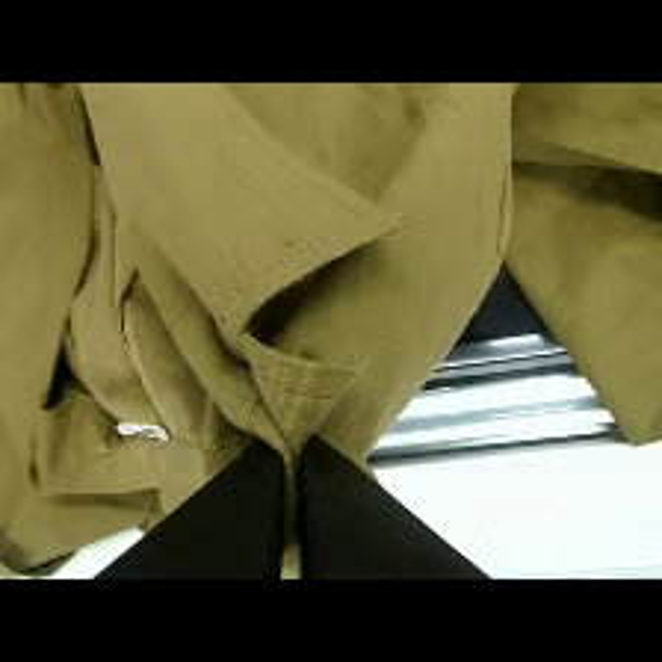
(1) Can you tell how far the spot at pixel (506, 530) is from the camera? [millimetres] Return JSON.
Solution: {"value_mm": 414}
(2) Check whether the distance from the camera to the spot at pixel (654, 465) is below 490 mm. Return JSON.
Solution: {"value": true}
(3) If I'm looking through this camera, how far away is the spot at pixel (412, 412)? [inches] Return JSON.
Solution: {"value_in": 16.7}
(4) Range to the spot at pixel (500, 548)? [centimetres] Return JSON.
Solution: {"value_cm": 41.5}
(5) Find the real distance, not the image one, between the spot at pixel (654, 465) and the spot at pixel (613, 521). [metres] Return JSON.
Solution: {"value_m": 0.040}
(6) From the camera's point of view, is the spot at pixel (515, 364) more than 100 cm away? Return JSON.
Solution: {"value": false}
